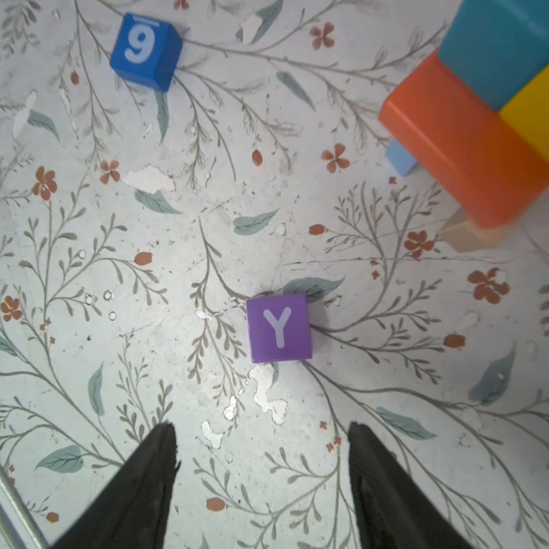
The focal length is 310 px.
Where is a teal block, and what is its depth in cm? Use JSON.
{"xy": [507, 37], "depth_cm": 8.6}
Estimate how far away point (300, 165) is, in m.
0.164
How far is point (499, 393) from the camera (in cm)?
14.3
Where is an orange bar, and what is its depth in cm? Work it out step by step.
Location: (467, 147)
Edges: (402, 83), (526, 207)
Span in pixels = sqrt((526 - 402)**2 + (207 - 83)**2) = 175 px
Actual span ~ 5.9 cm
Depth = focal length * actual span / span in pixels = 310 * 5.9 / 175 = 10.5 cm
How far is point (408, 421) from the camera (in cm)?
15.0
